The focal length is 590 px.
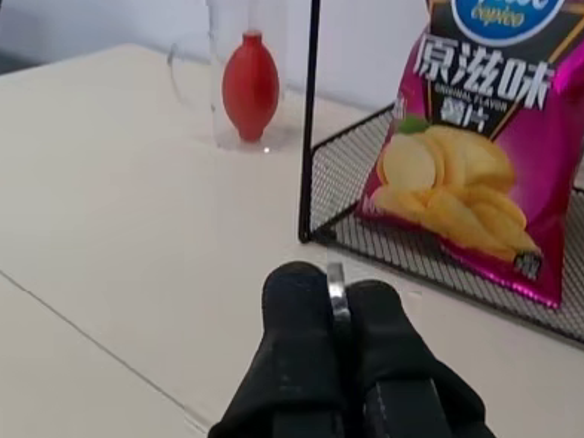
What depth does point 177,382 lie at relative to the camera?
0.893ft

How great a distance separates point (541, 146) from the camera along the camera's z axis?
0.29 m

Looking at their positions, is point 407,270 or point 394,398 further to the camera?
point 407,270

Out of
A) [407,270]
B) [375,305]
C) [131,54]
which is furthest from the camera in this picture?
[131,54]

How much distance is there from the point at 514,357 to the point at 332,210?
0.506ft

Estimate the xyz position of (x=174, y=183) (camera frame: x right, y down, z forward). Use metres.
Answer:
(-0.091, -0.027, 0.453)

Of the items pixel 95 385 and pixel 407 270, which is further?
pixel 407 270

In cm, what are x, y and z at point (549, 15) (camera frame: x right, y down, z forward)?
(11.9, -9.4, 28.1)

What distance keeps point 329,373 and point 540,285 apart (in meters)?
0.29

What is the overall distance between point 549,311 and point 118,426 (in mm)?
237

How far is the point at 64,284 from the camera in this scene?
337 millimetres

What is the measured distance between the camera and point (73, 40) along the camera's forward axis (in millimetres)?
899

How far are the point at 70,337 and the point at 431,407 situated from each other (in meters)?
0.27

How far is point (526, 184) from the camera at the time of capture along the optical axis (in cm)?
30.3

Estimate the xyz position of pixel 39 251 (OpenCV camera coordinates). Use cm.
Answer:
(-16.1, 2.1, 36.5)

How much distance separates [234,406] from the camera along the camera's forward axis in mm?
69

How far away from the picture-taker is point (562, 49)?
0.28m

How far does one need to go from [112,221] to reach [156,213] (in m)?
0.03

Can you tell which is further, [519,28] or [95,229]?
[95,229]

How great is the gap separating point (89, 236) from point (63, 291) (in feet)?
0.20

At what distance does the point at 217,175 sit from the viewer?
467mm

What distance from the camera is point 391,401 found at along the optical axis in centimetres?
6.6

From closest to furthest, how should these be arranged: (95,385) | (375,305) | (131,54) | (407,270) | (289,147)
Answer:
(375,305) < (95,385) < (407,270) < (289,147) < (131,54)
